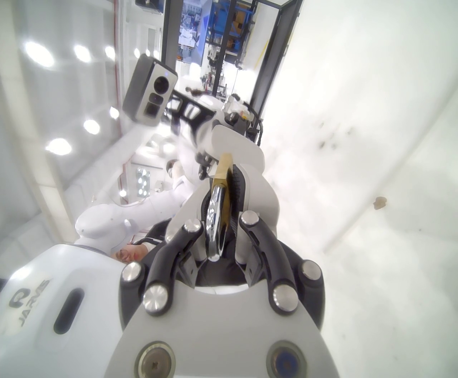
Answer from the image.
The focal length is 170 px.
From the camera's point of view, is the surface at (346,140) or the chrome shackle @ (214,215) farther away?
The surface at (346,140) is the farther one.
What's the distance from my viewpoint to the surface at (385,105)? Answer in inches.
About 6.5 in from the camera.
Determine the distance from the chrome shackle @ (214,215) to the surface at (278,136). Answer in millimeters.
Around 376 mm, point to point.
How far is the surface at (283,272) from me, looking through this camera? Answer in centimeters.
The surface at (283,272) sits about 6.5 cm away.
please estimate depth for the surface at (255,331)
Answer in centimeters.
About 5.1 cm from the camera.
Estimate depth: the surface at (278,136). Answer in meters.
The surface at (278,136) sits about 0.415 m away.
